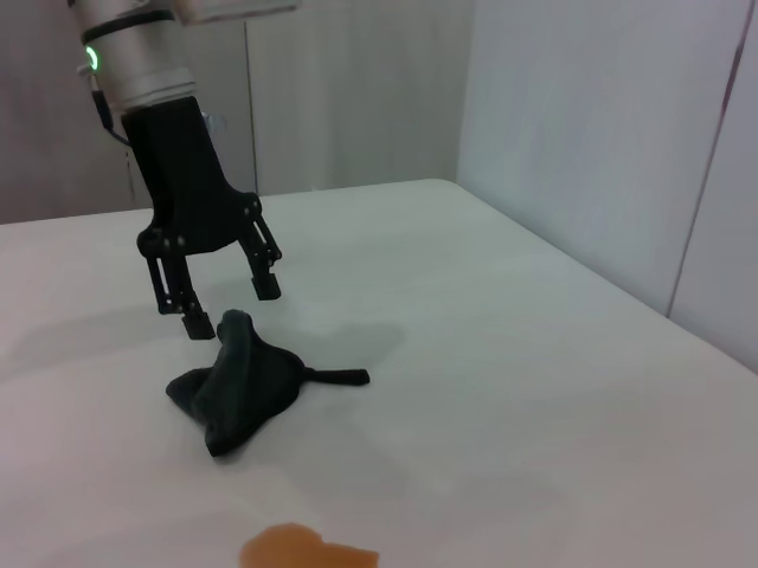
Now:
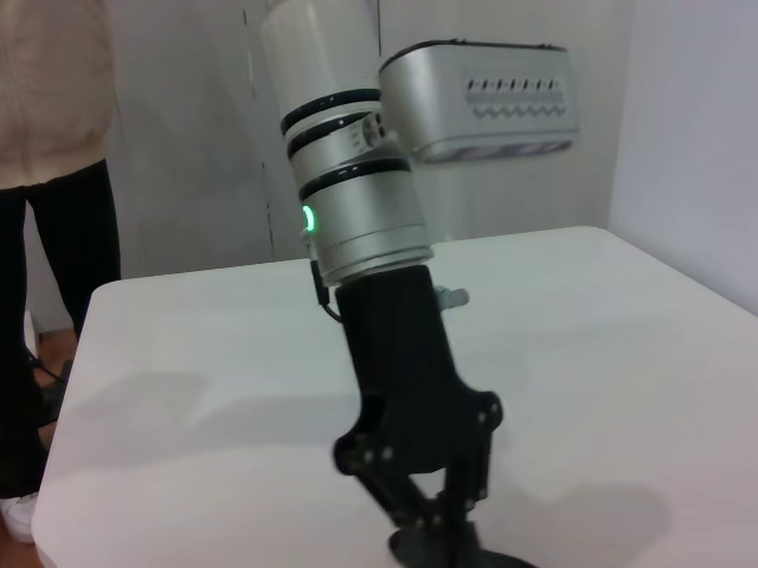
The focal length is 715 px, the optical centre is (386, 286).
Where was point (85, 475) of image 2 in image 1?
out of view
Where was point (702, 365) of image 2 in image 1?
[524, 304]
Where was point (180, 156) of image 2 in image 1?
[25, 97]
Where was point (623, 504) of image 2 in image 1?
[444, 425]
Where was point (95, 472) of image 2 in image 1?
out of view
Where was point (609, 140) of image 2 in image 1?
[460, 96]
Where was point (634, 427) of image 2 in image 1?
[459, 359]
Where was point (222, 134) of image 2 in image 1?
[71, 74]
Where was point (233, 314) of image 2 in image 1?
[79, 262]
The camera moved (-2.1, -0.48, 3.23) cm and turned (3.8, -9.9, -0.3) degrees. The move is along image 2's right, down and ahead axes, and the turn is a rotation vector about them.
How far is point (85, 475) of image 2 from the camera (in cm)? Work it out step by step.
Same point in image 1: out of view, so can't triangulate
Depth by eye ≈ 46.8 cm
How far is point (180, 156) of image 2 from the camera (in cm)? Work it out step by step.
Same point in image 1: (25, 97)
Lens distortion: small
Corrected for the turn = (25, 97) rotated by (-3.8, 9.9, 0.3) degrees = (174, 156)
Disparity in x = 174 - 180 = -6 px, too small to triangulate
Depth by eye ≈ 196.3 cm
